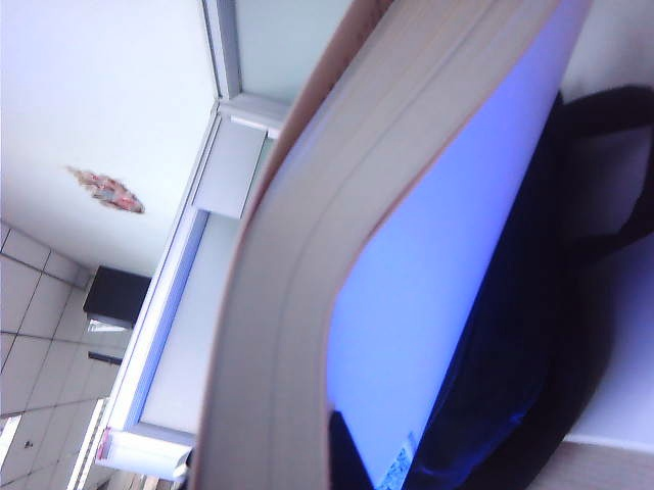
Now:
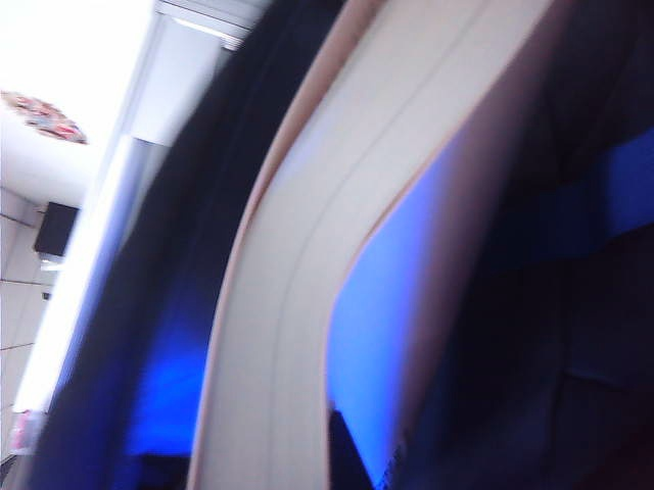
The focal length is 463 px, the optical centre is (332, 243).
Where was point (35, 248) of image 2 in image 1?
[84, 309]
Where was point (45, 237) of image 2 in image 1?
[94, 299]
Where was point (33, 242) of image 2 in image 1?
[82, 303]
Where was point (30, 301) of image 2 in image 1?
[76, 360]
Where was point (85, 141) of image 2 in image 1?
[142, 211]
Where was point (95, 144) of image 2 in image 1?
[150, 213]
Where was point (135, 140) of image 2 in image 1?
[197, 211]
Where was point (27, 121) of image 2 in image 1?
[93, 195]
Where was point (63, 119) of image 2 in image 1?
[126, 193]
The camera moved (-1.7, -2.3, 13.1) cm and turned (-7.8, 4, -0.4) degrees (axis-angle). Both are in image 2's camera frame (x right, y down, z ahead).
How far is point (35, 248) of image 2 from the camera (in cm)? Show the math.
Same point in image 1: (84, 309)
Lens distortion: small
Corrected for the turn = (84, 309) rotated by (7.8, -4, 0.4) degrees = (43, 245)
Disparity in x = 43 - 35 = 8 px, too small to triangulate
Estimated depth ≈ 381.6 cm
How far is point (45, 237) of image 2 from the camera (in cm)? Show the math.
Same point in image 1: (94, 299)
Lens distortion: small
Corrected for the turn = (94, 299) rotated by (7.8, -4, 0.4) degrees = (53, 235)
Disparity in x = 53 - 45 = 8 px, too small to triangulate
Estimated depth ≈ 377.0 cm
